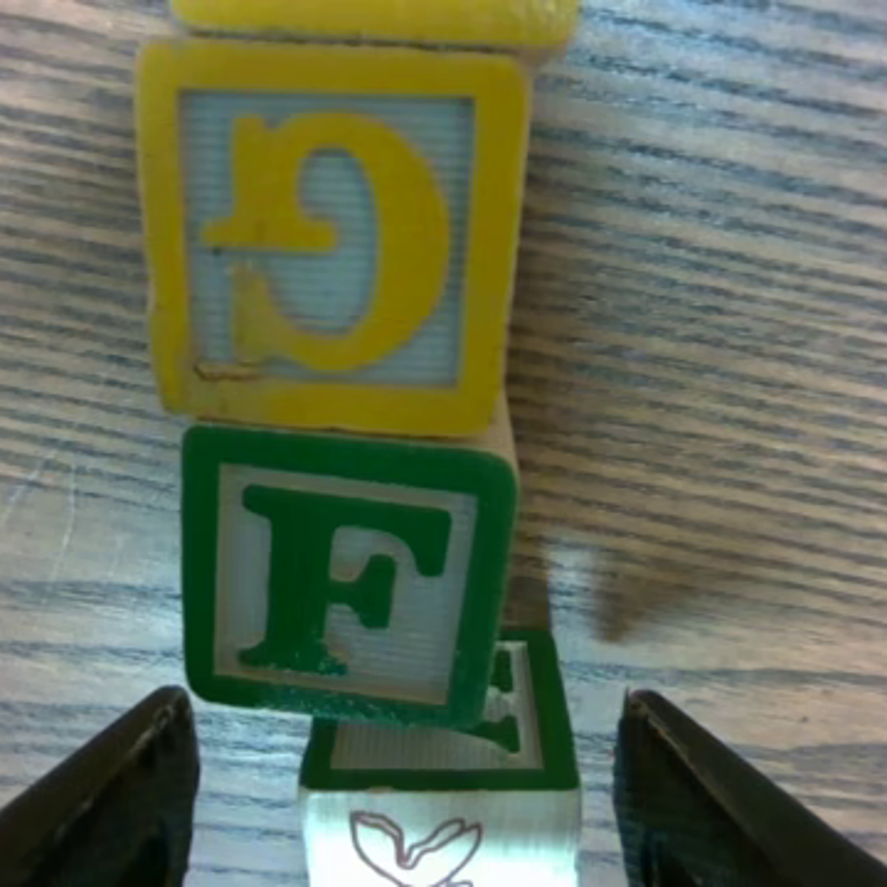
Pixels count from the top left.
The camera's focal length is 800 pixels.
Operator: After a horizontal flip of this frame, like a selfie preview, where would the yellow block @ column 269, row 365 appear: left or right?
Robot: right
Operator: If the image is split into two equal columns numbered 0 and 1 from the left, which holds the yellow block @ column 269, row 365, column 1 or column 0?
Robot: column 0
